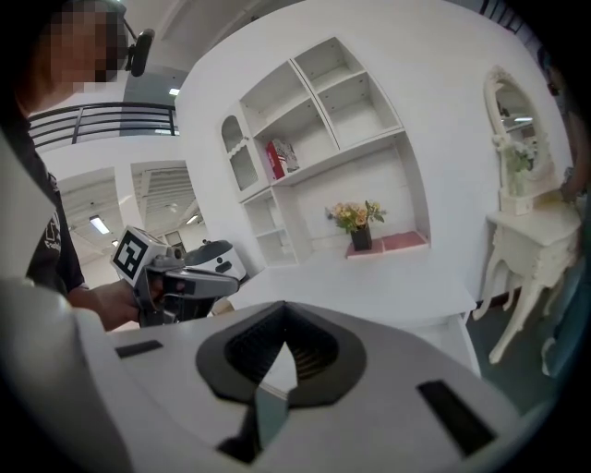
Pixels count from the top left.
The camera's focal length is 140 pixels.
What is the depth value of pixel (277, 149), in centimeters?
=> about 73.4 cm
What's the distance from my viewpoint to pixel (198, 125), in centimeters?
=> about 121.8 cm
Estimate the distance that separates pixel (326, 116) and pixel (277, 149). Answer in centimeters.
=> about 33.2 cm
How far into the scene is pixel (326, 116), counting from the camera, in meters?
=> about 0.501 m
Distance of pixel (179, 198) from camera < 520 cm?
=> yep
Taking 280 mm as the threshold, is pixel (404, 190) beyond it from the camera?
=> yep
